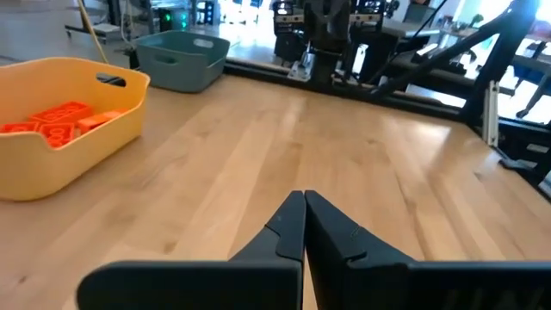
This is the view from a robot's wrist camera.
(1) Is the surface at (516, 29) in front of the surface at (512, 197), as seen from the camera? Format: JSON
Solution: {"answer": false}
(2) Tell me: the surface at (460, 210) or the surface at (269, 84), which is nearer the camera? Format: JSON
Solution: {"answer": "surface at (460, 210)"}
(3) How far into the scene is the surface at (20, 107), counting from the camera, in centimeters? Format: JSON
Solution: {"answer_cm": 33.3}
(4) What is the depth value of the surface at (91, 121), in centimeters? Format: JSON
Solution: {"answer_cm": 33.1}
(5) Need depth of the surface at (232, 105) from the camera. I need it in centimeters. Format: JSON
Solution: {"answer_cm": 52.6}
